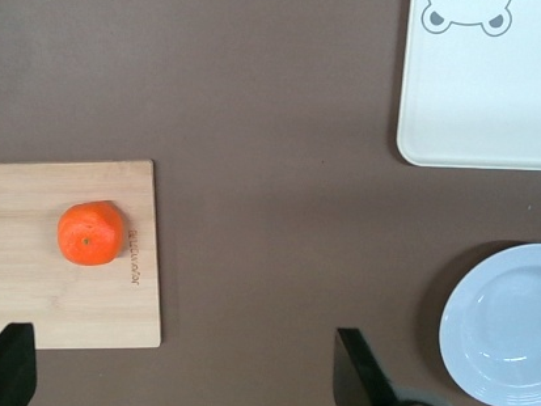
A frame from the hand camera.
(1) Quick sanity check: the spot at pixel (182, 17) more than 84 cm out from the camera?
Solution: No
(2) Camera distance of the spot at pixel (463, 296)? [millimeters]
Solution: 660 mm
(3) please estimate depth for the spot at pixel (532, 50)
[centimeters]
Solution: 60.8 cm
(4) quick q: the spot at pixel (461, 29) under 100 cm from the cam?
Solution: Yes
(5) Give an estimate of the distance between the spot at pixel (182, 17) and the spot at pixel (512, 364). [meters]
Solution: 0.608 m
